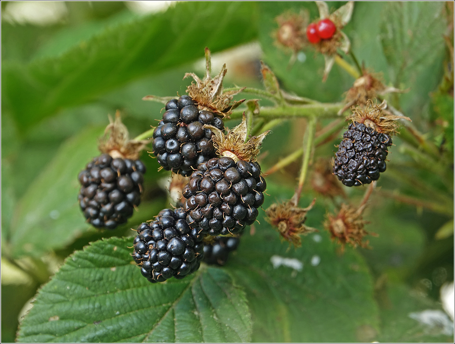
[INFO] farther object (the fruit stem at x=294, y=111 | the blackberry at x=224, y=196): fruit stem
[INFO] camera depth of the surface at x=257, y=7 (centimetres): 23.6
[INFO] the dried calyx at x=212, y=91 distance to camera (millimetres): 161
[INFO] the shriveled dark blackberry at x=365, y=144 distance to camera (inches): 6.2
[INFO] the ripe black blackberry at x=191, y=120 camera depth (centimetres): 15.7
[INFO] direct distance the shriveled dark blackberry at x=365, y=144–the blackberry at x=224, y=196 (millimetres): 39
